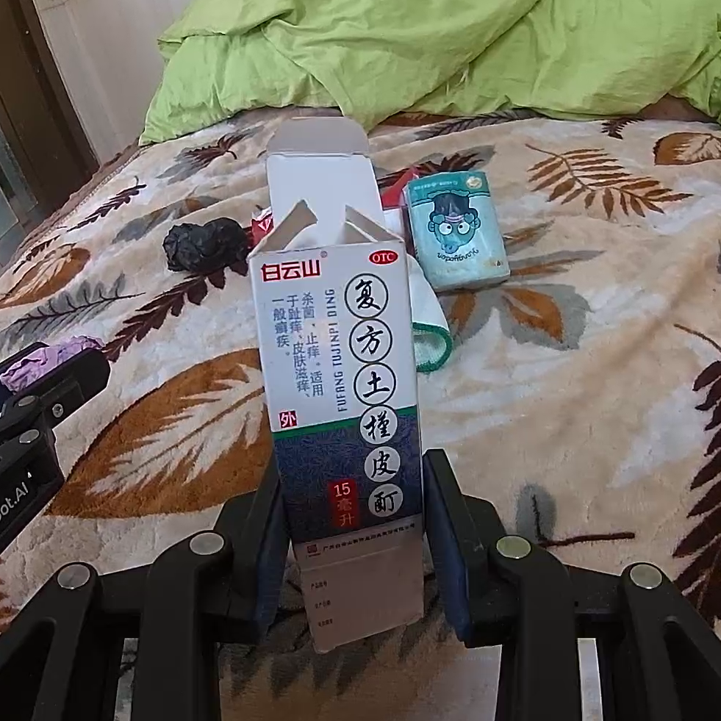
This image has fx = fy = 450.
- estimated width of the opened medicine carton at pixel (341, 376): 3cm.
